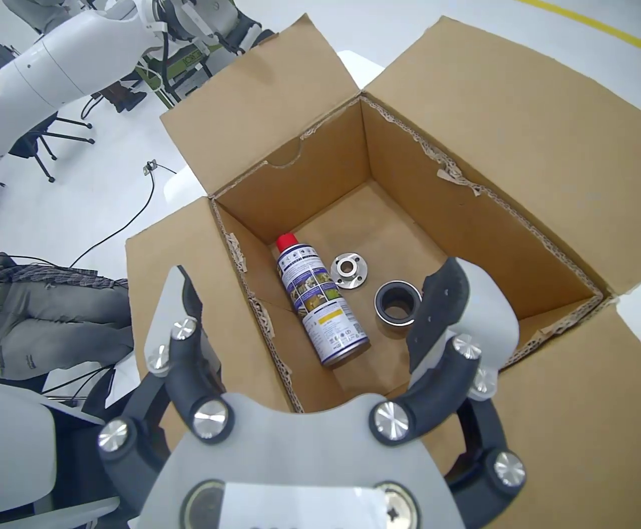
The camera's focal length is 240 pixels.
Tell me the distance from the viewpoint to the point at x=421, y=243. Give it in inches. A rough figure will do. Around 14 inches
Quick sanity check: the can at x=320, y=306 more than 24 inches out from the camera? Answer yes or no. No
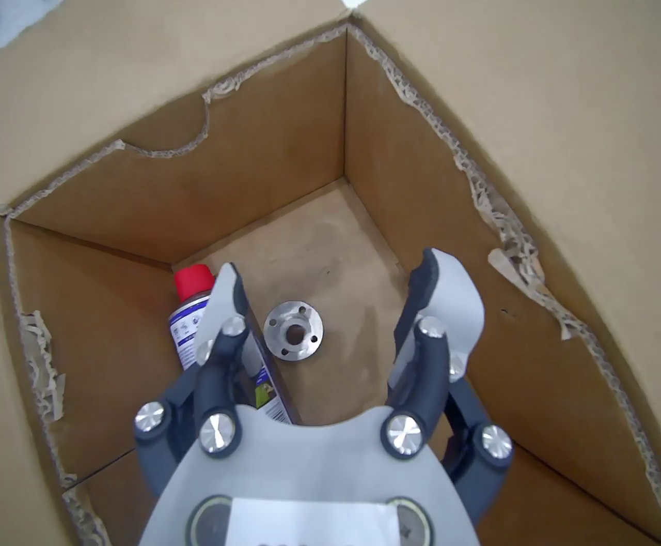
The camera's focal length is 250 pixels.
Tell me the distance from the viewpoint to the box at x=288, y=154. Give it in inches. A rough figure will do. Around 8 inches
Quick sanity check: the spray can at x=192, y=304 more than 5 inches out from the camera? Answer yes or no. Yes
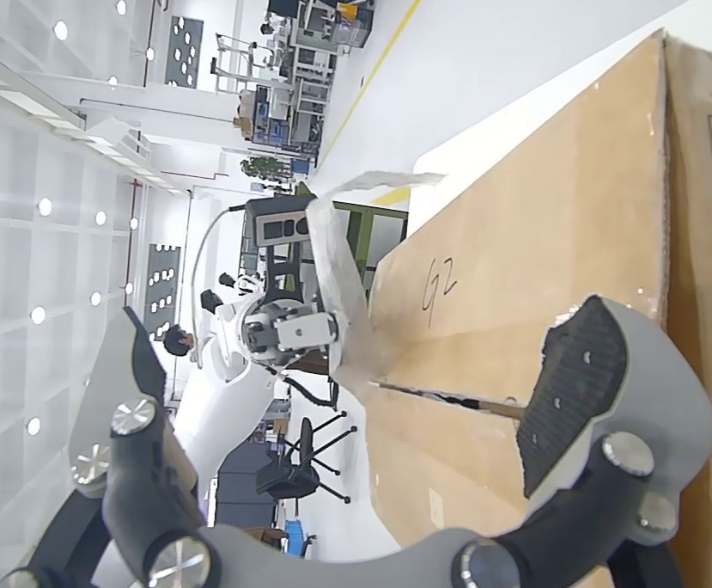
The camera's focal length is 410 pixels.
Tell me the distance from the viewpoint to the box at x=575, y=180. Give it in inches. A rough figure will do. Around 6 inches
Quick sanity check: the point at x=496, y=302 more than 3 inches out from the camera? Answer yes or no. Yes
